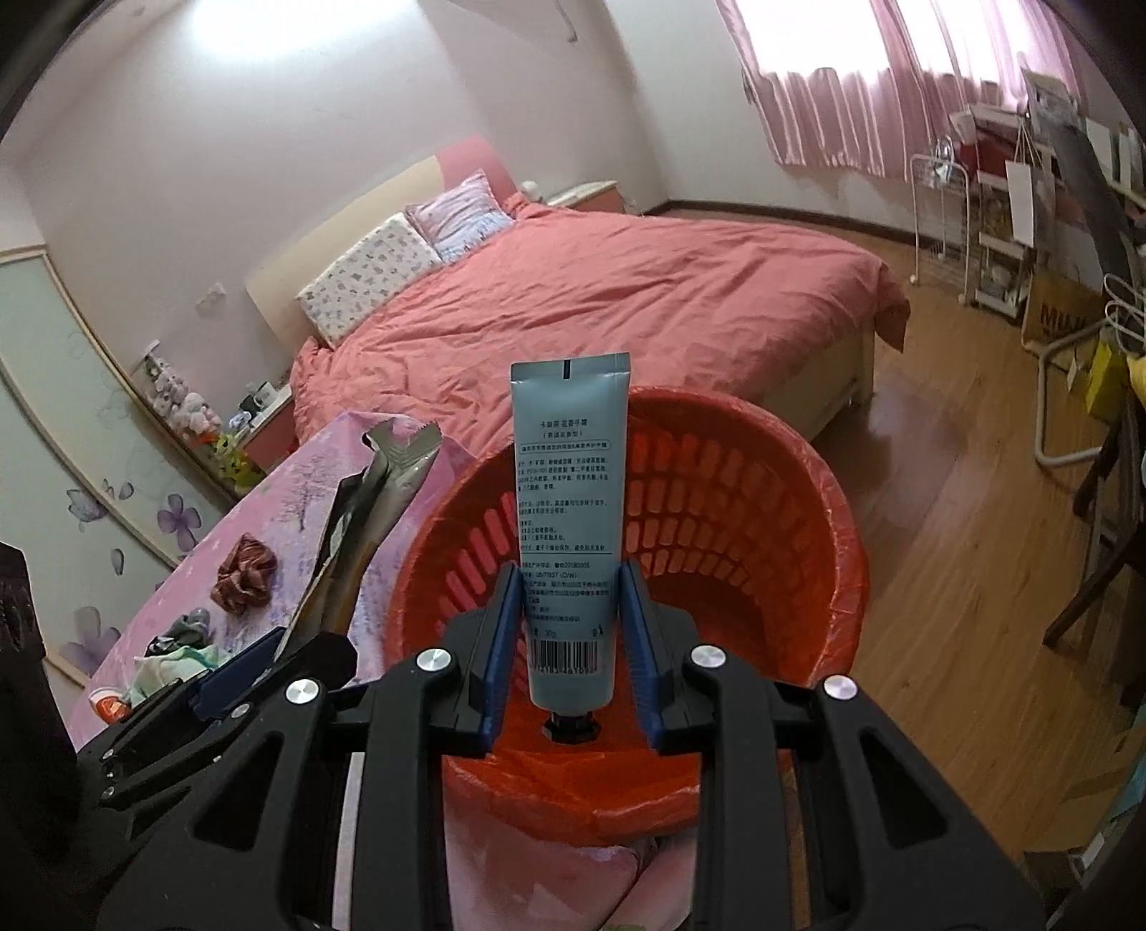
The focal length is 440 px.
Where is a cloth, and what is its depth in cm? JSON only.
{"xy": [309, 495], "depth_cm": 36.7}
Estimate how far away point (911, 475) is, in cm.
83.1
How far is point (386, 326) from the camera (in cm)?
156.5
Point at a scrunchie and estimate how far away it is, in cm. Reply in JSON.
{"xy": [244, 573], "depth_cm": 28.4}
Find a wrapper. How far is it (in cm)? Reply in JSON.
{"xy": [366, 523], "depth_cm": 16.0}
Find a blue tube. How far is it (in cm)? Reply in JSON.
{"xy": [570, 502], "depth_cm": 11.3}
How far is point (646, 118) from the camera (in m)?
2.149
